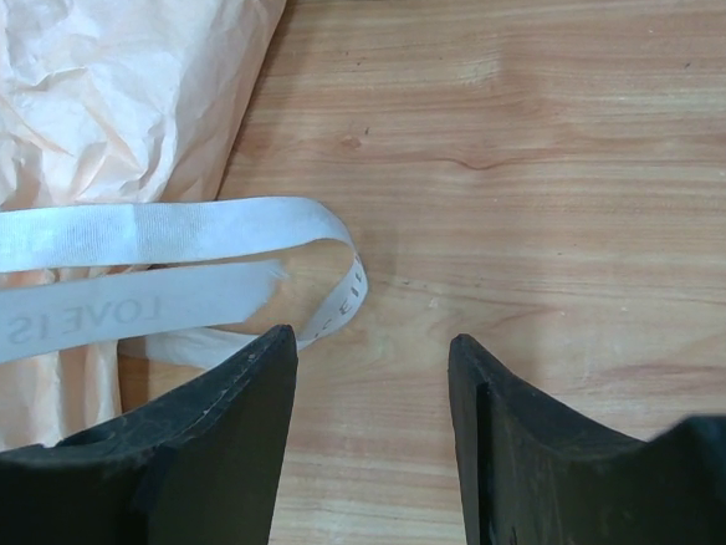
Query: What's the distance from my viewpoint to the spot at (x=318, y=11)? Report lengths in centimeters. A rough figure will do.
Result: 27 centimeters
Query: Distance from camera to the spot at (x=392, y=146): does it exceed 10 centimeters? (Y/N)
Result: Y
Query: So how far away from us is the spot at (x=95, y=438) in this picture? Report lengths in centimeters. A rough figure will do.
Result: 8 centimeters
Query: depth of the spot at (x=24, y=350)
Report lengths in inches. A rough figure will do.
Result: 7 inches
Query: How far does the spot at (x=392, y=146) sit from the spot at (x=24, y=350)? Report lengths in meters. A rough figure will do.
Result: 0.16 meters
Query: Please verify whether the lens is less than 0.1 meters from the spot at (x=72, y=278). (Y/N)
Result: N
